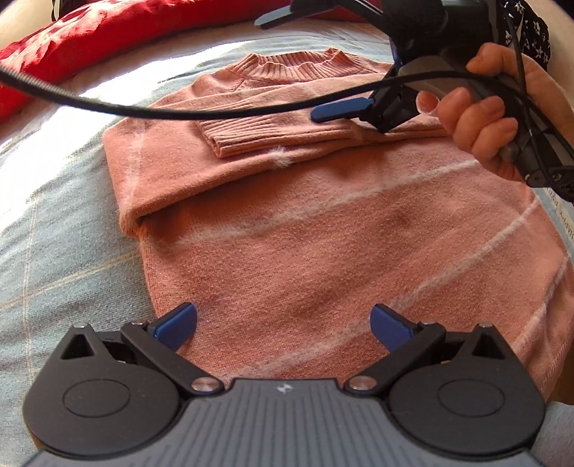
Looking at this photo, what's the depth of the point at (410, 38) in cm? 13.4 cm
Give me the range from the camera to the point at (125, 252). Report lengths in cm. 17.1 cm
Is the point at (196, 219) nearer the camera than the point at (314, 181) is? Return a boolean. true
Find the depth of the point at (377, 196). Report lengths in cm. 20.3 cm
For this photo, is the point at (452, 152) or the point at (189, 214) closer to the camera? the point at (189, 214)
